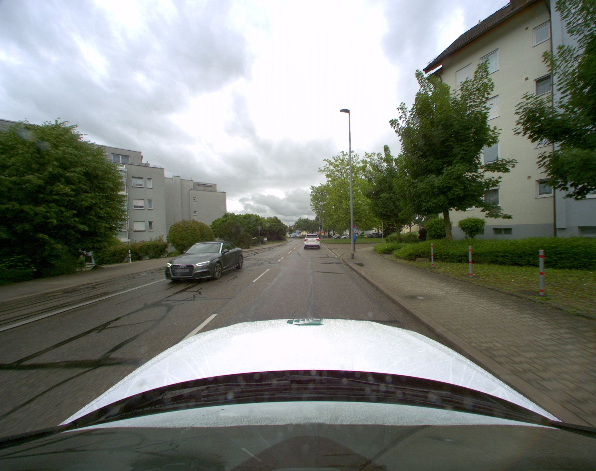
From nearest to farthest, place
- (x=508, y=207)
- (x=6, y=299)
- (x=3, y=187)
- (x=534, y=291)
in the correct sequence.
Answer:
(x=534, y=291) → (x=6, y=299) → (x=3, y=187) → (x=508, y=207)

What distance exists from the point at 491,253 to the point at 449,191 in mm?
2766

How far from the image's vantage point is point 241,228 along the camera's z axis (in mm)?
28777

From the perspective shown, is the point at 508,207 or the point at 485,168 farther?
the point at 508,207

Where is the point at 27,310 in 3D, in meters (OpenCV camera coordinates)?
(-6.46, 1.77, 5.24)

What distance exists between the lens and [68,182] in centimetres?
1009

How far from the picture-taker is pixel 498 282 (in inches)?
225

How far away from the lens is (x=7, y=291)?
7402mm

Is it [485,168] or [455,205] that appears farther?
[455,205]

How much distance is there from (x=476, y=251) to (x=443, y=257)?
1262 mm

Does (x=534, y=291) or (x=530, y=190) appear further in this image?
(x=530, y=190)

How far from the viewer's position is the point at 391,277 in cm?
723

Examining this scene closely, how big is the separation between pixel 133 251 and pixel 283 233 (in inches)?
1641

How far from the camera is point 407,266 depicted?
9.19 metres

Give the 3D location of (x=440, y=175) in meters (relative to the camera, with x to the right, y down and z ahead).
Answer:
(5.82, -2.42, 9.38)

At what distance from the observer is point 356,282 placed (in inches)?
277

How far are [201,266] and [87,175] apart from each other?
8.56 meters

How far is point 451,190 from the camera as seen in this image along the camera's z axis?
9.09 m

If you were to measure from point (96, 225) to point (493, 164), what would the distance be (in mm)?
18293

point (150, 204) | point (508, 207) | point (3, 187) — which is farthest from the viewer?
point (150, 204)

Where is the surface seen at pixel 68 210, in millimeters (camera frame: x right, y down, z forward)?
(-10542, -1050, 10042)

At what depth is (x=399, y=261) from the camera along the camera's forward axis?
10577 mm

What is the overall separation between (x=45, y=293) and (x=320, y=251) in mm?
16018
